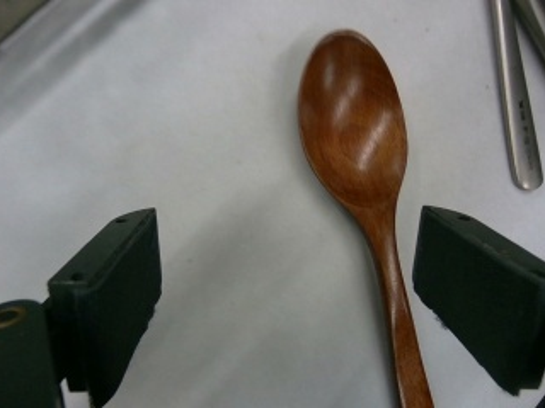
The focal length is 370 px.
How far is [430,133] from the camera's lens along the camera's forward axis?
0.16 m

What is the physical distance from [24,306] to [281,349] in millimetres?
99

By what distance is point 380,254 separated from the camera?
141mm

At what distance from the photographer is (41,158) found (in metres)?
0.13

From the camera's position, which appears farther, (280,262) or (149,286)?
(280,262)

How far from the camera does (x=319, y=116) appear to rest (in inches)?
5.27

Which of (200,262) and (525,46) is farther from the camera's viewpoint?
(525,46)

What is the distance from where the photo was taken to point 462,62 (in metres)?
0.16

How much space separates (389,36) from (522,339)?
13.2 centimetres

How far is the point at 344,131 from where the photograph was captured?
0.13 metres

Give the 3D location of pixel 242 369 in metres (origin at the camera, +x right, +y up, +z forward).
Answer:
(-0.011, -0.062, 0.138)

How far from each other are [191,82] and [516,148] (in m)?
0.14

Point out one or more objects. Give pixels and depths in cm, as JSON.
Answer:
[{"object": "brown spoon", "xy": [358, 128], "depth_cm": 13.5}]

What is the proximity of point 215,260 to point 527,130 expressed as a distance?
143mm

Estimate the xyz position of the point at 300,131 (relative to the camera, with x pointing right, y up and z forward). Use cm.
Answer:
(1.0, 2.7, 13.7)

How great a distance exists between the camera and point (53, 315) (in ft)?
0.20

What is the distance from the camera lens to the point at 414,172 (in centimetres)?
15.6

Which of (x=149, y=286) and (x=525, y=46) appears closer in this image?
(x=149, y=286)
